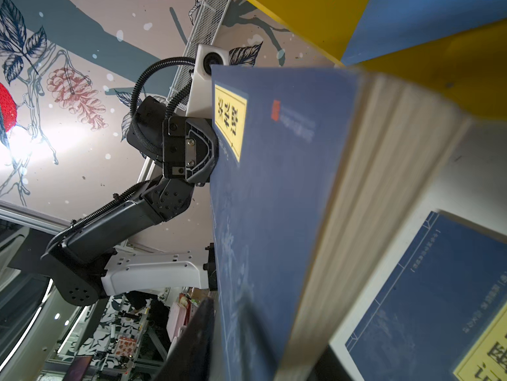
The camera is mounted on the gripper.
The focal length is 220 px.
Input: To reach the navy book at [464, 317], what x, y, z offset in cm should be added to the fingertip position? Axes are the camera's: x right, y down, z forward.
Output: (18.1, 5.7, 9.1)
